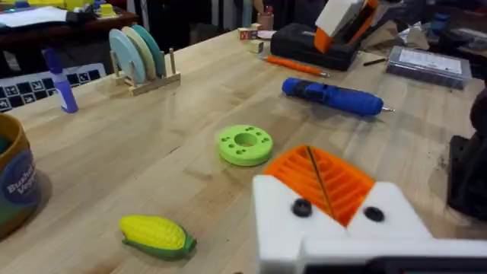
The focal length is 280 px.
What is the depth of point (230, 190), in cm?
38.7
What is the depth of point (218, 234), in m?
0.330
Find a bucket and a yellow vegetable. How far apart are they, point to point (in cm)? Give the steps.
Bucket: at (11, 183), depth ≈ 28.8 cm
Yellow vegetable: at (156, 234), depth ≈ 29.4 cm
Offset in the image plane ≈ 15.8 cm
Depth offset = 29.4 - 28.8 = 0.6 cm
Total distance = sqrt(offset in the image plane^2 + depth offset^2) = sqrt(15.8^2 + 0.6^2) = 15.8 cm
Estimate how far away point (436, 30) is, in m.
1.382
